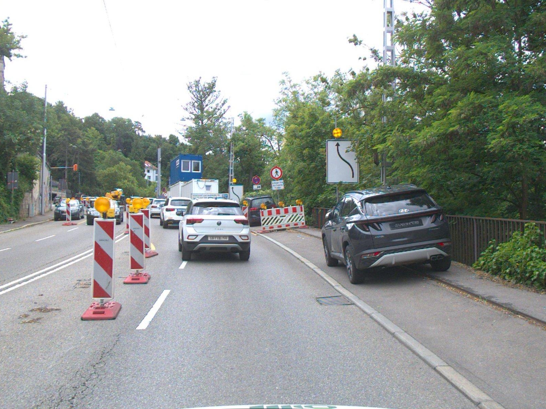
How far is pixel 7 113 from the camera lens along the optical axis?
33.7m

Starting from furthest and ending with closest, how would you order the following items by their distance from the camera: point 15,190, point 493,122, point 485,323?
point 15,190 > point 493,122 > point 485,323

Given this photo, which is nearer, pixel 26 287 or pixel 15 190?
pixel 26 287

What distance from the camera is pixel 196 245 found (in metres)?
13.2

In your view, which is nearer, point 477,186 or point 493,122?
point 493,122

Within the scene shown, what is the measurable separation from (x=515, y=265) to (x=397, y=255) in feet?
6.11

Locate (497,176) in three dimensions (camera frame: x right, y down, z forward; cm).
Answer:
(444, -54, 1097)

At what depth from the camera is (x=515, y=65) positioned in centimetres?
1261

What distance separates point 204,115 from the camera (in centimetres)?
6012

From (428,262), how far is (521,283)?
1936 mm

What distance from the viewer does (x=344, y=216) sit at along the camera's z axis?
37.1ft

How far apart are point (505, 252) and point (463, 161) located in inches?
136

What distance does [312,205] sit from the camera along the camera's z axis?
89.2ft

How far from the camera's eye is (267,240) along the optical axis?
22.2 m

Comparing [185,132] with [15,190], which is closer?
[15,190]

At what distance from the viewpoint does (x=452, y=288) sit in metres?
8.78

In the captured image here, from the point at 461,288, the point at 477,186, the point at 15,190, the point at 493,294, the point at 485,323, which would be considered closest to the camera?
the point at 485,323

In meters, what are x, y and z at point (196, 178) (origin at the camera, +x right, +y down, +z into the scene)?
(-8.18, -2.64, 58.93)

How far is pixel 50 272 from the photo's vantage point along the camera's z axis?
455 inches

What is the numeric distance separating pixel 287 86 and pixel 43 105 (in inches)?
646

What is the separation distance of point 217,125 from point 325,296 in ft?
170

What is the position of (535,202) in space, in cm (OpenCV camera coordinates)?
(665, -6, 1405)

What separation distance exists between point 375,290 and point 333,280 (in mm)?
1399
